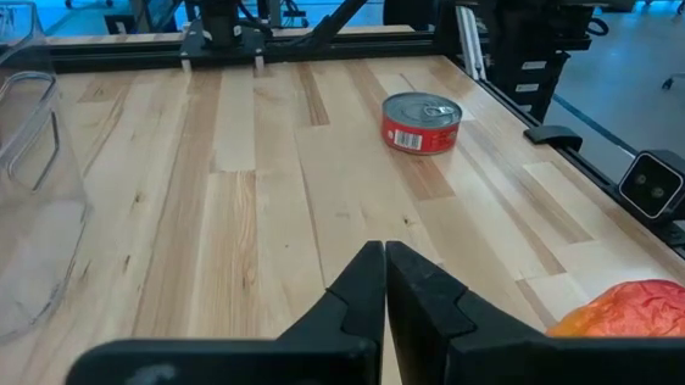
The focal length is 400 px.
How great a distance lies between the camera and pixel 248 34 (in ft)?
2.056

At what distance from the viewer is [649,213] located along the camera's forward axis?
0.318 metres

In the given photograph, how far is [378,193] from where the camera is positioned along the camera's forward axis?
1.174 feet

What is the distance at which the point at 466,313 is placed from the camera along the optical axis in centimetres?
6.5

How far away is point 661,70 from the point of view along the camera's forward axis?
2886mm

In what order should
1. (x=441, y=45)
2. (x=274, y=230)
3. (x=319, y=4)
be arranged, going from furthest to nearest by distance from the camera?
1. (x=319, y=4)
2. (x=441, y=45)
3. (x=274, y=230)

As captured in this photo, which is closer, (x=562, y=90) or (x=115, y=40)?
(x=115, y=40)

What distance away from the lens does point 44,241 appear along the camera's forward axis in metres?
0.254

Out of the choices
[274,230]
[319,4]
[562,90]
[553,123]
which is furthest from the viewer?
[319,4]

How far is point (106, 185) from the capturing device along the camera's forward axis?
362 mm

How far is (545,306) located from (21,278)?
0.327 meters

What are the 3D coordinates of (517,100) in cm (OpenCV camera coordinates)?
(32.8, -17.3, 73.0)

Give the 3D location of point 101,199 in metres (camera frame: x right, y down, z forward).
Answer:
(-0.209, 0.006, 0.346)

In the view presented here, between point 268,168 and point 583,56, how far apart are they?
352.7 cm

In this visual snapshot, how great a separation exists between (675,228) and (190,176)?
42.3 cm

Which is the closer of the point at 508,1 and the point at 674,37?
the point at 508,1

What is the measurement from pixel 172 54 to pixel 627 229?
612 mm

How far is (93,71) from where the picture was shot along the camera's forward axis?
581 millimetres

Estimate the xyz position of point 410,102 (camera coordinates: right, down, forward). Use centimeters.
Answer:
(7.4, -9.8, 43.2)

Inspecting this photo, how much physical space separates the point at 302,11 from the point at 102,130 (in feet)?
9.814

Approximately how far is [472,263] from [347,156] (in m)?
0.171

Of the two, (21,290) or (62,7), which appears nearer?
(21,290)

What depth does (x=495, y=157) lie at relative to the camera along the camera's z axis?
1.337 ft
